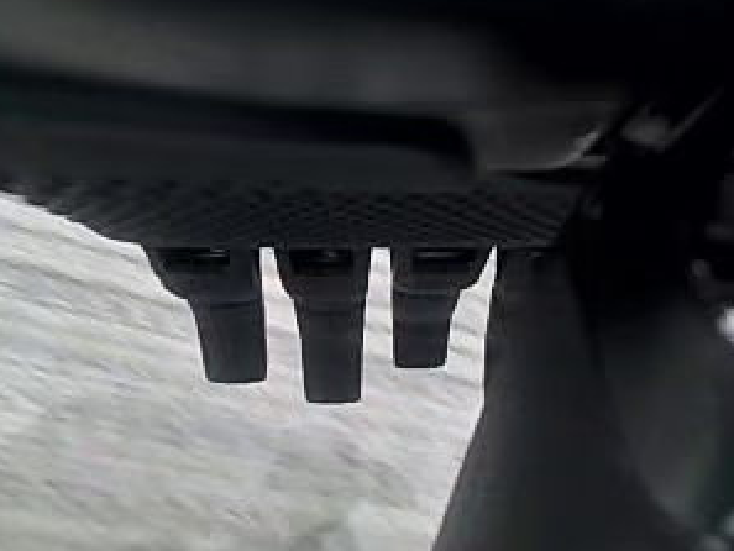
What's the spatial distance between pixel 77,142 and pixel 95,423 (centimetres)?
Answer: Around 17.7 cm.
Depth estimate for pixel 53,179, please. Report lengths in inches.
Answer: Depth: 2.8 in.
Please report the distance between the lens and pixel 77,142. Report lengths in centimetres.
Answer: Roughly 6.3 cm from the viewpoint.
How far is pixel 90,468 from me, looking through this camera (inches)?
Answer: About 8.4 in.
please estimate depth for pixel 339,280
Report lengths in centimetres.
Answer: About 12.3 cm from the camera.
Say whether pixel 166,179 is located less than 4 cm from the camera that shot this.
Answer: Nope
